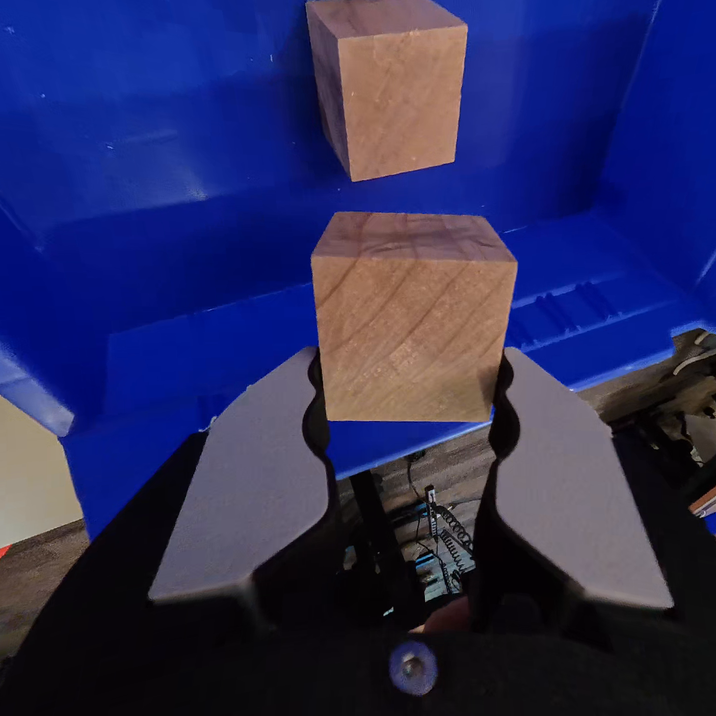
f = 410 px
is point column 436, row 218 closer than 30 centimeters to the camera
Yep.
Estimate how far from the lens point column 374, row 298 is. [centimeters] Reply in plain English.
In camera coordinates, point column 374, row 298 has a depth of 10.3 centimeters.
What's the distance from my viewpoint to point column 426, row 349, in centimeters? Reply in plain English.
The z-distance from the camera to point column 426, row 349 is 10.9 centimeters.
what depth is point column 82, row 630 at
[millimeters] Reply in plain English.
The range from the camera to point column 82, row 630 is 59 millimeters.
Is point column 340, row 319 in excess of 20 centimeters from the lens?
Nope.
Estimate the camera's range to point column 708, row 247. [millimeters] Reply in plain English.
In camera coordinates, point column 708, row 247 has a depth of 171 millimeters.
